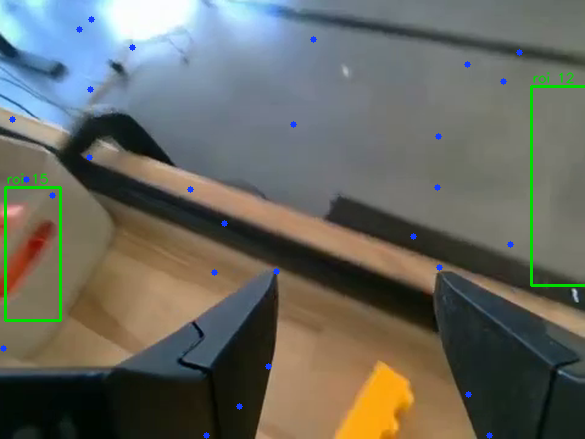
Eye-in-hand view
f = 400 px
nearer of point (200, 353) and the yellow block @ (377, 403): point (200, 353)
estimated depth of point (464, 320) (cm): 8.4
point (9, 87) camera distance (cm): 206.1
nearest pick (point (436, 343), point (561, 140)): point (436, 343)
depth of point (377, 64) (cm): 160.8
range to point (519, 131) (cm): 131.0
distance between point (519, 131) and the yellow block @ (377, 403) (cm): 139.5
